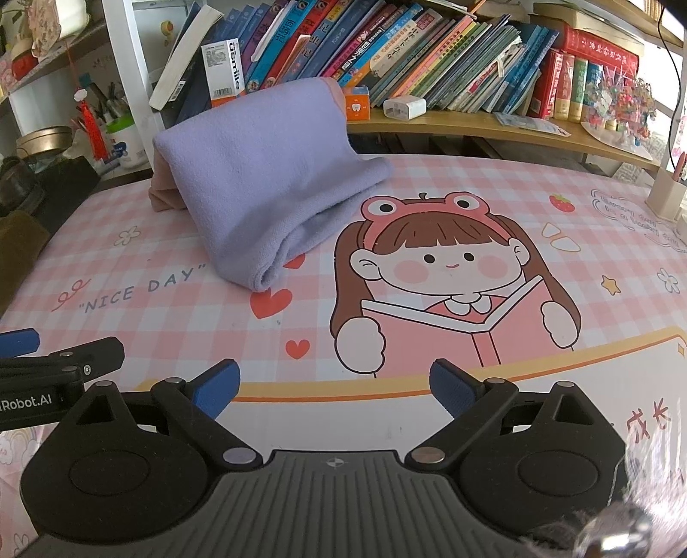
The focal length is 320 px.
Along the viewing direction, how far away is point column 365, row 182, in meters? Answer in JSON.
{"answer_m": 0.319}

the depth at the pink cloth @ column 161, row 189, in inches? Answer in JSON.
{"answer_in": 12.4}

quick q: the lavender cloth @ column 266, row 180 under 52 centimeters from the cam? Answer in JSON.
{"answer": true}

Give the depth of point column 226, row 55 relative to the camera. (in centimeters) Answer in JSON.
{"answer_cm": 33.5}

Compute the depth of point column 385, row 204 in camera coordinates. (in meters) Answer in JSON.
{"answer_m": 0.325}

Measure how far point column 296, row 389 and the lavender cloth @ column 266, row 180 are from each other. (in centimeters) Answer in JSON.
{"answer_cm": 19.6}

